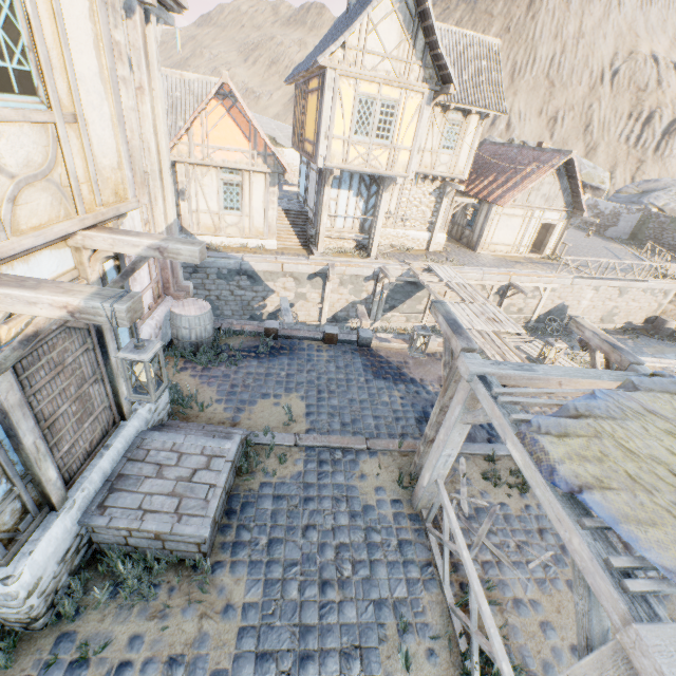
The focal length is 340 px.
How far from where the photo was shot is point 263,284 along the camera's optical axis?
49.7 ft

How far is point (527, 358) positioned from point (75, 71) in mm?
11797

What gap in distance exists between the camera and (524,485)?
6.40m

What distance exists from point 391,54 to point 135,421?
1376cm

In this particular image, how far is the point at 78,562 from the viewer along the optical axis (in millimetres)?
4316

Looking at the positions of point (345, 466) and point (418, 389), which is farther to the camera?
point (418, 389)

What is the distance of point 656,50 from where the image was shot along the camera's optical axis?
59.3 m

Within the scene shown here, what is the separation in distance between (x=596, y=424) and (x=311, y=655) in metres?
4.19

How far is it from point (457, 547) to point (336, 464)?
8.23ft

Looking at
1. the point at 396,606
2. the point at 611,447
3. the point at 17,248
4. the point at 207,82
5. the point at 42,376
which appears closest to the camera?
the point at 17,248

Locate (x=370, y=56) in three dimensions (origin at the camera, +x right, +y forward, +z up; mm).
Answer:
(1103, 11570, 9636)

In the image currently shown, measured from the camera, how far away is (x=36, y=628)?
3.83m

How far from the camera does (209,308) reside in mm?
8328

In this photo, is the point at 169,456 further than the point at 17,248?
Yes

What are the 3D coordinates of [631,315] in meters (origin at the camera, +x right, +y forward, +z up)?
(19.31, 22.27, 1.50)

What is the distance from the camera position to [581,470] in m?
2.95

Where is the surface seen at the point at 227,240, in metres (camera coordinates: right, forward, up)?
(-5.05, 15.48, 4.47)

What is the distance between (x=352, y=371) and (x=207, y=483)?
4756 mm

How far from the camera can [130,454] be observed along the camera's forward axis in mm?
5055

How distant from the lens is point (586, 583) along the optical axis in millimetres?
2553

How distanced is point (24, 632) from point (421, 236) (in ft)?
65.7

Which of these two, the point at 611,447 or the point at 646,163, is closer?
the point at 611,447

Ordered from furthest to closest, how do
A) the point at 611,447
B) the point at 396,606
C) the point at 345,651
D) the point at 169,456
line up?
1. the point at 169,456
2. the point at 396,606
3. the point at 345,651
4. the point at 611,447
